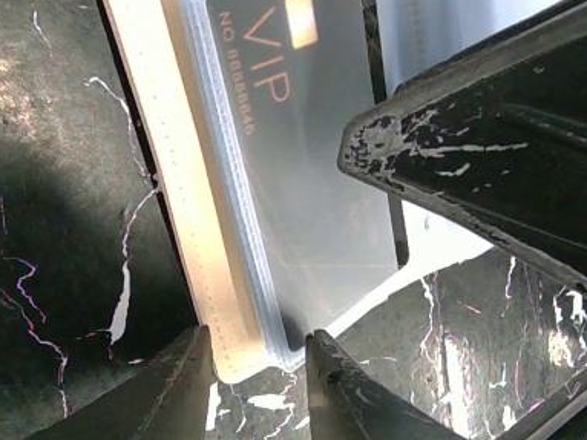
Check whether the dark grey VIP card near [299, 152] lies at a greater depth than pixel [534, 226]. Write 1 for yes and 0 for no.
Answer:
1
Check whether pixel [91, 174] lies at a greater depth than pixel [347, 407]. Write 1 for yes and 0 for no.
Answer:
1
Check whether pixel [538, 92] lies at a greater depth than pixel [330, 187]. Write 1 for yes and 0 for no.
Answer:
0
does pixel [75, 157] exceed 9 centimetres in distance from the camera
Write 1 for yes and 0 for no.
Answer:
1
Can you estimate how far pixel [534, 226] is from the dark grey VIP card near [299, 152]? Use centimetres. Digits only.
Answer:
5.7
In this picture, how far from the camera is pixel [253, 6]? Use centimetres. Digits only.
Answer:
13.6
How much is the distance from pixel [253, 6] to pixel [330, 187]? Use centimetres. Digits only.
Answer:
4.7
